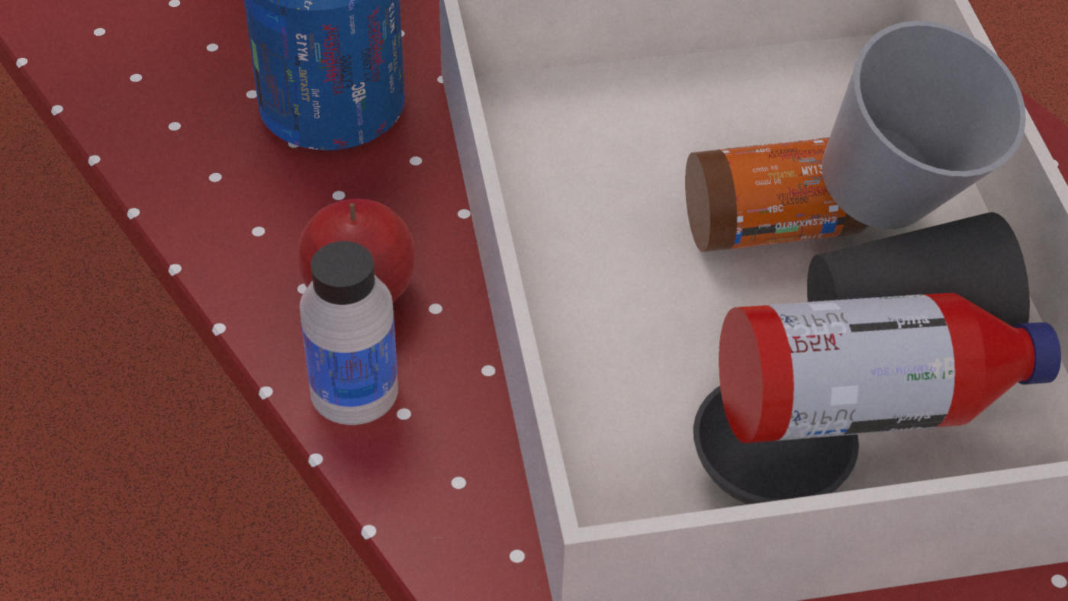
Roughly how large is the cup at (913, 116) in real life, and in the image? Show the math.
Actual size ≈ 10.7 cm
Edge pixels: (823, 176), (999, 59)
Apparent size = √((999 - 823)² + (176 - 59)²) = 211 px
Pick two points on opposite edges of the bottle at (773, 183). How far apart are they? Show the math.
Actual size ≈ 5.4 cm
Edge pixels: (769, 143), (780, 242)
Apparent size = √((780 - 769)² + (242 - 143)²) = 100 px
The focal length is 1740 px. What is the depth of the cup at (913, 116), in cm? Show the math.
Depth = focal length × actual size / apparent size = 1740 × 10.7 / 211 = 88.2 cm
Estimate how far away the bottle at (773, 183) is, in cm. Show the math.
Depth = focal length × actual size / apparent size = 1740 × 5.4 / 100 = 94.0 cm
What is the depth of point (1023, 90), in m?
2.082
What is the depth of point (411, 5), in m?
1.115
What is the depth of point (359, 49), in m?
0.968
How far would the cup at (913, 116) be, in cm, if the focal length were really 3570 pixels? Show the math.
Depth = focal length × actual size / apparent size = 3570 × 10.7 / 211 = 181.0 cm
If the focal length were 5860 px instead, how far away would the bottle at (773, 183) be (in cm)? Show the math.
Depth = focal length × actual size / apparent size = 5860 × 5.4 / 100 = 316.4 cm
